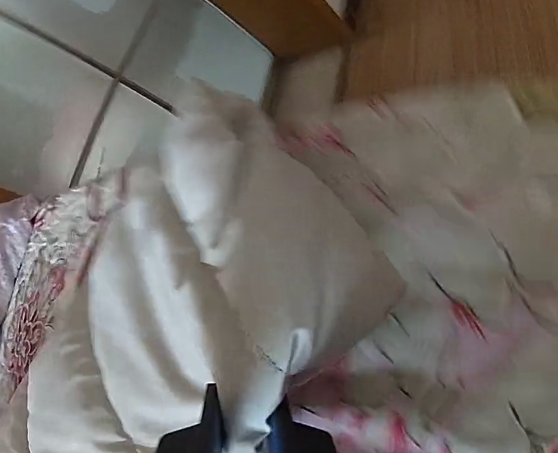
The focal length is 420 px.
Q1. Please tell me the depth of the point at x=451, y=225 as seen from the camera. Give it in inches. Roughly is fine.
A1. 5 inches

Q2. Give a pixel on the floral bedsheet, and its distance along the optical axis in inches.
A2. x=484, y=255, 5 inches

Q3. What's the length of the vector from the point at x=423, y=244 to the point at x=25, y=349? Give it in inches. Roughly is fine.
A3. 15 inches

